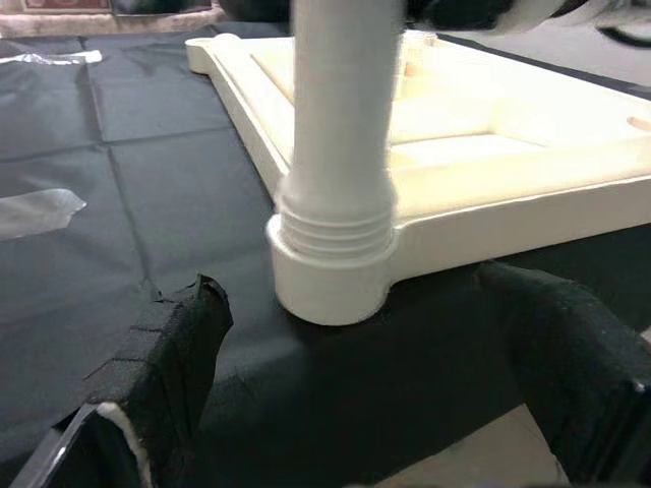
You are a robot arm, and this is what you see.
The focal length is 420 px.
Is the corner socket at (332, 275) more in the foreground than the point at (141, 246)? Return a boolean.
True
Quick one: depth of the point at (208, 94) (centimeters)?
~47.8 cm.
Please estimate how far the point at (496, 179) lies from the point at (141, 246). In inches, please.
~7.6 in.
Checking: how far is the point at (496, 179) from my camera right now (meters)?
~0.184 m.
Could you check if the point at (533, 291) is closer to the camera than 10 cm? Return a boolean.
True
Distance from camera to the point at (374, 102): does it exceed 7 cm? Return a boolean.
True
